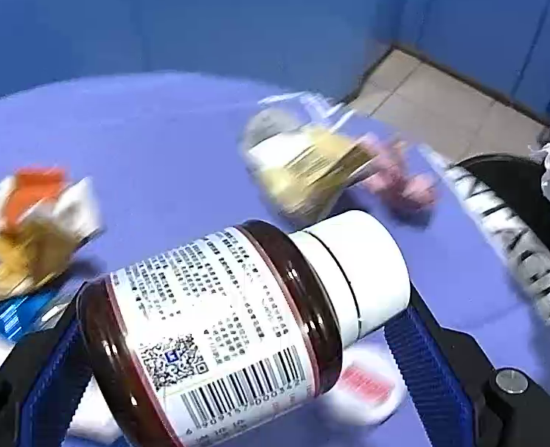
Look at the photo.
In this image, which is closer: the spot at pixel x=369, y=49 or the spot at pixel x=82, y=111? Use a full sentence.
Between the spot at pixel x=369, y=49 and the spot at pixel x=82, y=111, the one closer to the camera is the spot at pixel x=82, y=111.
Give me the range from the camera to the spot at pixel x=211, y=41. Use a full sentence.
The spot at pixel x=211, y=41 lies at roughly 0.70m from the camera.
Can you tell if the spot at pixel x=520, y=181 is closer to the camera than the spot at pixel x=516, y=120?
Yes.
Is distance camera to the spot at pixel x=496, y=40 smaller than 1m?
No.
